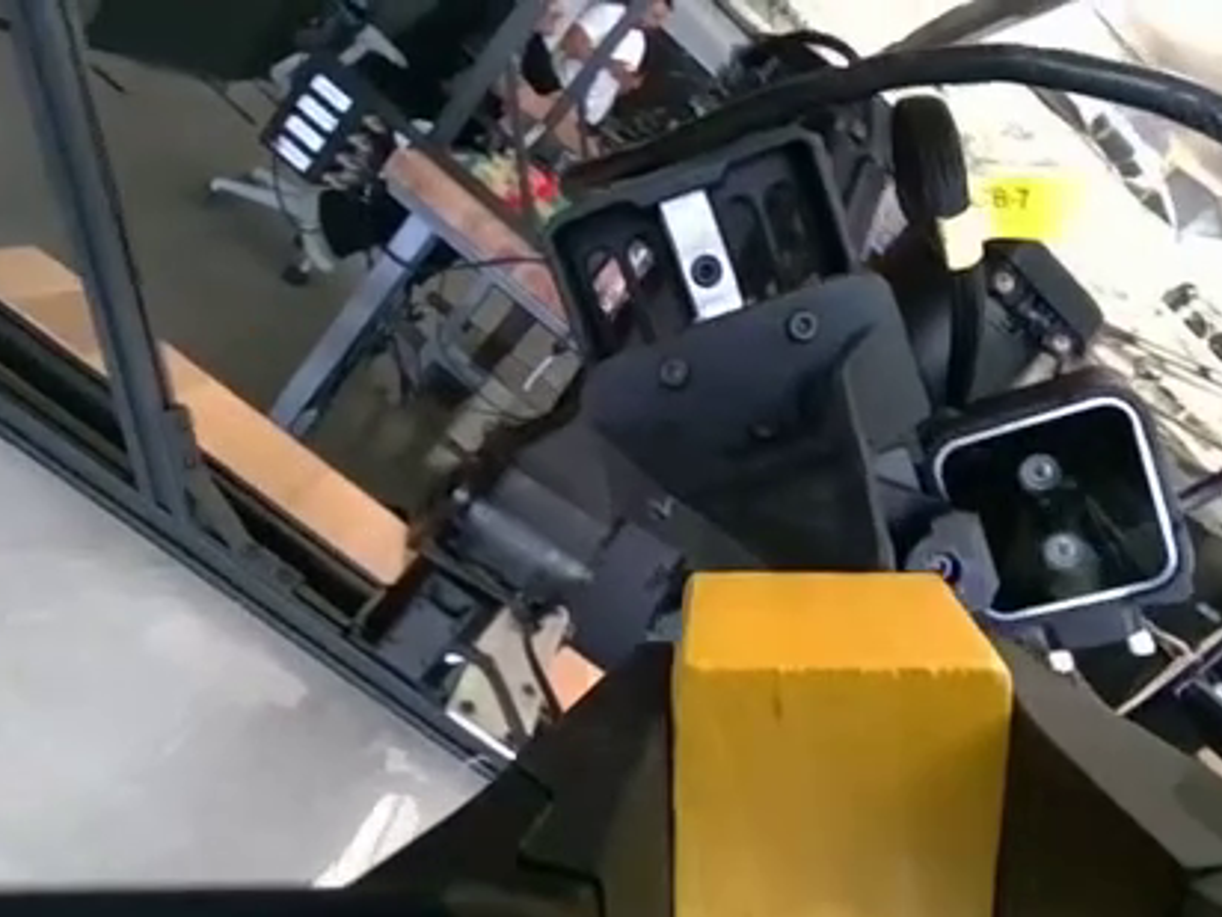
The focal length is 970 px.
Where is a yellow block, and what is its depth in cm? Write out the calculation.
Position in the image: (837, 764)
Edges: (674, 770), (1003, 770)
Apparent span = 1003 − 674 = 329 px
True span ≈ 2.9 cm
Depth = focal length × true span / apparent span = 970 × 2.9 / 329 = 8.6 cm
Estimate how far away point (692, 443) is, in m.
0.169
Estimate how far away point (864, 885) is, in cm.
8.6
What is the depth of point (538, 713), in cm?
53.3
